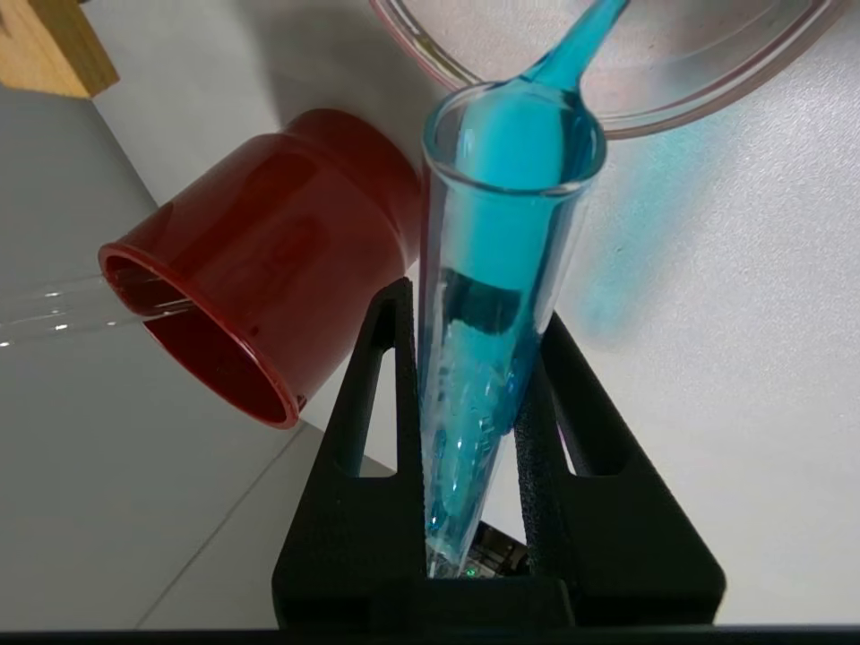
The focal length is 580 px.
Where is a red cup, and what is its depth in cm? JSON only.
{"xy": [284, 236], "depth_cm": 17.2}
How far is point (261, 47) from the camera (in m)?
0.207
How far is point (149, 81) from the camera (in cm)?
26.8
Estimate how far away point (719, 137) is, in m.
0.136
